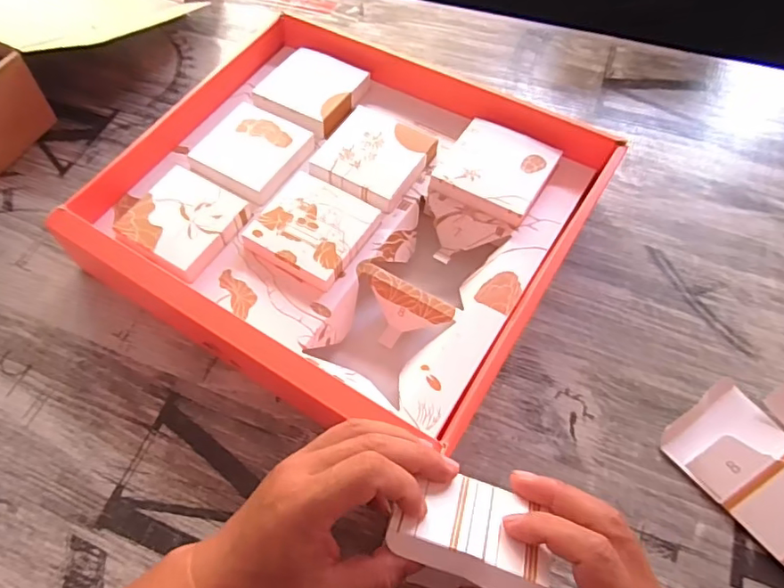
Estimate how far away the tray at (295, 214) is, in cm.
47.6
